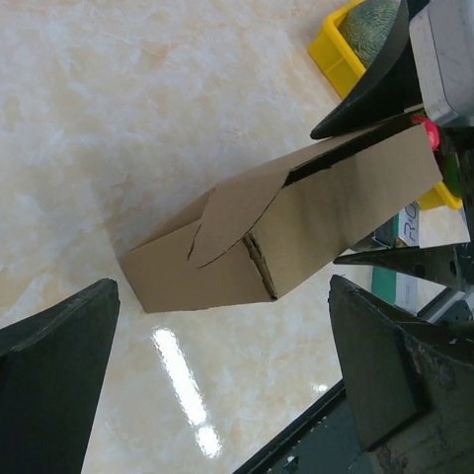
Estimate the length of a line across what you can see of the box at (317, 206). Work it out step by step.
Physical size ≈ 30.5 cm
Edge pixels: (138, 296), (430, 150)
Size in the image = √((430 − 138)² + (296 − 150)²) = 326 px
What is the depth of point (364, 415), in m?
0.109
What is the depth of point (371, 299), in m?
0.116
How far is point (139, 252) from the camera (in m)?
0.323
